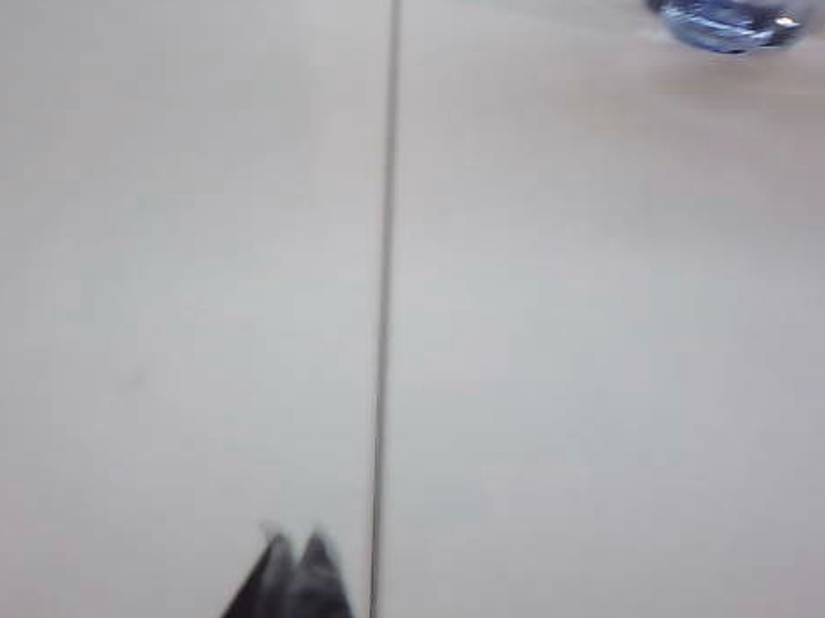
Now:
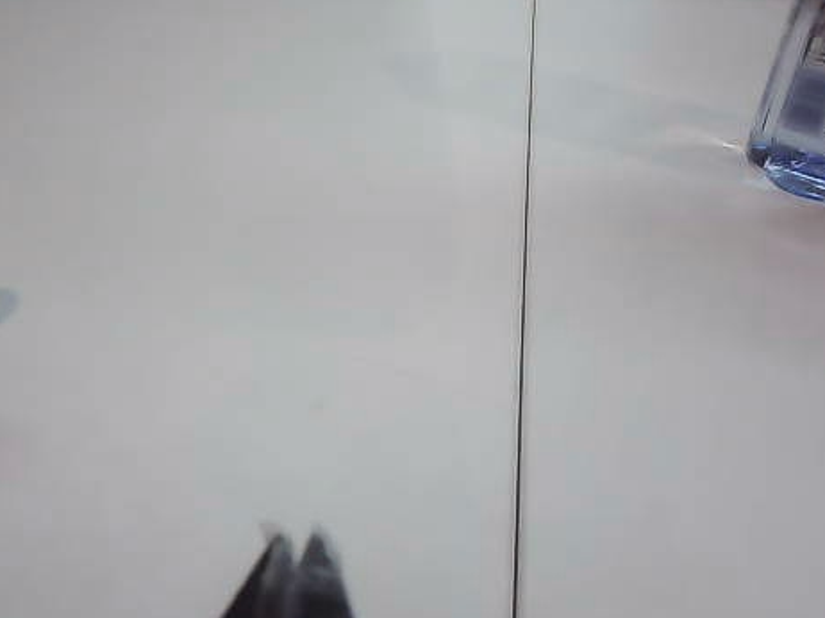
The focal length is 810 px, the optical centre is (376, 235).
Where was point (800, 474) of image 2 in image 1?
[697, 397]
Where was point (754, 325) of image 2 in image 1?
[649, 215]
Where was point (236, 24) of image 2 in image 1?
out of view
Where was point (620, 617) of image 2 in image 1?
[493, 603]
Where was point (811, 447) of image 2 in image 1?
[709, 362]
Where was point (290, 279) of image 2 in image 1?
[102, 205]
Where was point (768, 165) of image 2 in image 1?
[667, 10]
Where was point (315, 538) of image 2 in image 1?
moved
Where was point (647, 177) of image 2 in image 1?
[532, 35]
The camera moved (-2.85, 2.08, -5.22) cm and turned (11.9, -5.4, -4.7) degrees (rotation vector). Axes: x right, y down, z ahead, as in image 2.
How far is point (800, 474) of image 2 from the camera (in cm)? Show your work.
Same point in image 1: (697, 397)
Lens distortion: small
Corrected for the turn = (697, 397) rotated by (-11.9, 5.4, 4.7) degrees = (793, 627)
Parallax in y = 627 - 474 = 153 px
Pixels from centre = 627 - 235 = 392 px
Depth = (focal length * move down - pixels from centre * move ahead) / parallax = (810 * 2.08 - 392 * (-5.22)) / 153 = (1684.8 - (-2046.24)) / 153 = 3731.04 / 153 = 24.4 cm
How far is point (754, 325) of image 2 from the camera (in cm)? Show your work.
Same point in image 1: (649, 215)
Lens distortion: small
Corrected for the turn = (649, 215) rotated by (-11.9, 5.4, 4.7) degrees = (737, 415)
Parallax in y = 415 - 325 = 90 px
Pixels from centre = 415 - 235 = 180 px
Depth = (focal length * move down - pixels from centre * move ahead) / parallax = (810 * 2.08 - 180 * (-5.22)) / 90 = (1684.8 - (-939.6)) / 90 = 2624.4 / 90 = 29.2 cm
